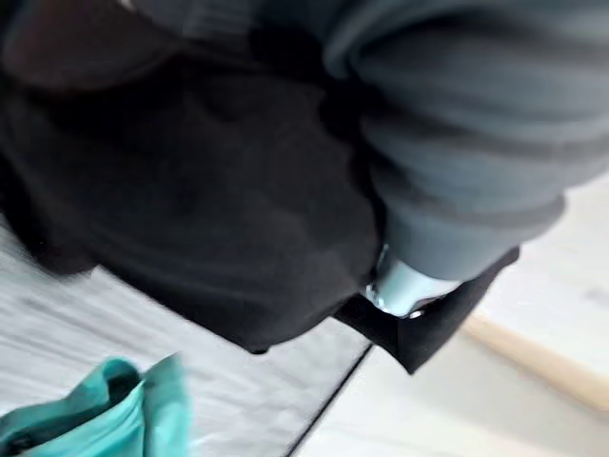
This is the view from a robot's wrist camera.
the surface at (425, 180) distance to camera: 2.6 inches
camera range to the surface at (516, 59): 1.8 inches
true distance the surface at (430, 244) to the surface at (592, 119): 1.6 inches
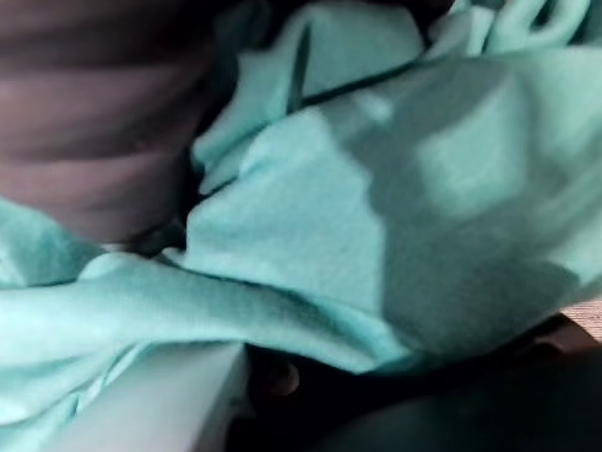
the teal cloth at (422, 208) distance to camera: 3.0 inches
camera range to the surface at (564, 102): 3.4 inches
true distance the surface at (123, 388) to the teal cloth at (422, 208): 2.6 inches
